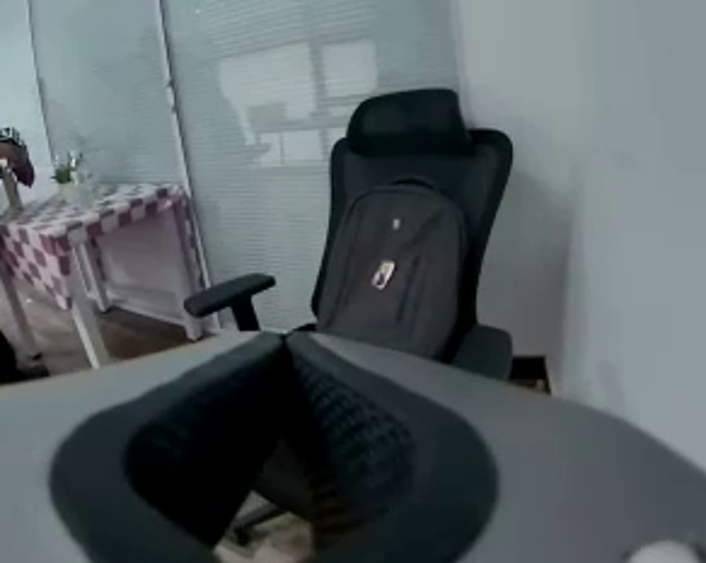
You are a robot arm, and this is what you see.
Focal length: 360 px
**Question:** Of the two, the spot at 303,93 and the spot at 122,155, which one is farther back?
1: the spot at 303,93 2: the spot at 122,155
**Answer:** 2

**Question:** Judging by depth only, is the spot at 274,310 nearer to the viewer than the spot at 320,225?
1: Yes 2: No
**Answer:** 2

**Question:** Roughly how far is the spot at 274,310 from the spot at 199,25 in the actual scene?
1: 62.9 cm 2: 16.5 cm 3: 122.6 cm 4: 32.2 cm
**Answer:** 3

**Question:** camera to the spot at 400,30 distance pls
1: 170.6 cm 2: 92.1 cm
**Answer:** 2

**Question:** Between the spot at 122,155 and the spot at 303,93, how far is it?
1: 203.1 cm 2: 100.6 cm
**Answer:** 2

